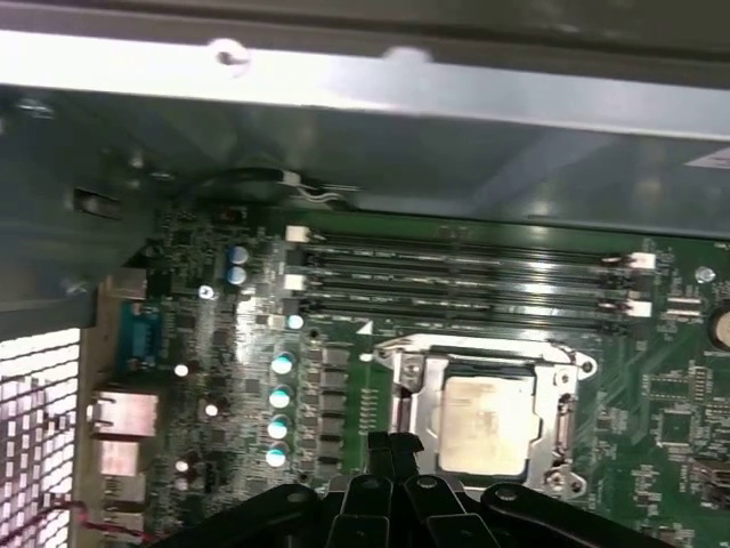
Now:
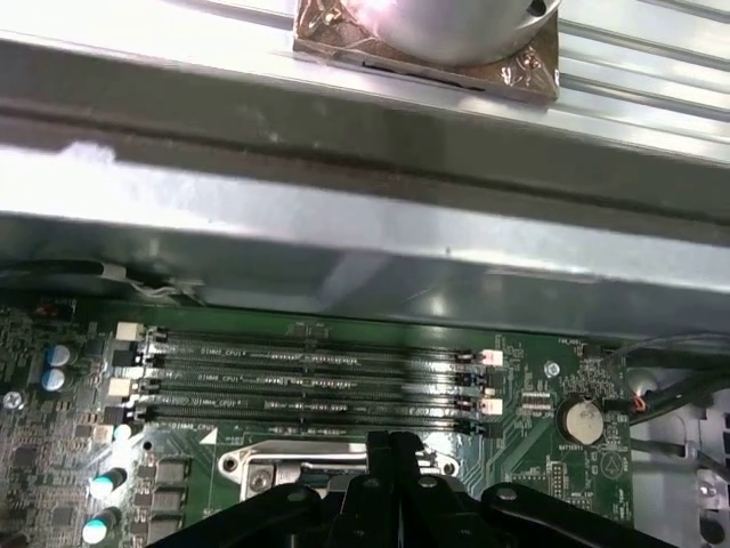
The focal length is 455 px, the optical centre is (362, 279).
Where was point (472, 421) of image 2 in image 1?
[615, 323]
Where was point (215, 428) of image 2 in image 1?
[369, 321]
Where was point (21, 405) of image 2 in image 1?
[212, 297]
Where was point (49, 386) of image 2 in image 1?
[233, 281]
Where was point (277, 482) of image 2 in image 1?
[428, 369]
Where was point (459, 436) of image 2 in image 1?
[599, 337]
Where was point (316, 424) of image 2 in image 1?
[460, 320]
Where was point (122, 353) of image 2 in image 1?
[292, 253]
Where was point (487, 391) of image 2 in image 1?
[631, 294]
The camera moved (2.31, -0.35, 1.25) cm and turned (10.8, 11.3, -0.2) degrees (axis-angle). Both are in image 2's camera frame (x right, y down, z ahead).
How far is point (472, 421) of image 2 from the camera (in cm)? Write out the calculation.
Same point in image 1: (615, 323)
Lens distortion: small
With the camera's turn undone = (615, 323) rotated by (-10.8, -11.3, 0.2) degrees = (514, 406)
Parallax in x = 514 - 472 = 42 px
Pixels from centre = 514 - 362 = 152 px
Depth = (focal length · move right - pixels from centre · move ahead) / parallax = (455 · 2.31 - 152 · 1.25) / 42 = (1051.05 - 190) / 42 = 861.05 / 42 = 20.5 cm
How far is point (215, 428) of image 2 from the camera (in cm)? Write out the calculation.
Same point in image 1: (369, 321)
Lens distortion: small
With the camera's turn undone = (369, 321) rotated by (-10.8, -11.3, 0.2) degrees = (276, 412)
Parallax in x = 276 - 215 = 61 px
Pixels from centre = 276 - 362 = -86 px
Depth = (focal length · move right - pixels from centre · move ahead) / parallax = (455 · 2.31 - (-86) · 1.25) / 61 = (1051.05 - (-107.5)) / 61 = 1158.55 / 61 = 19.0 cm
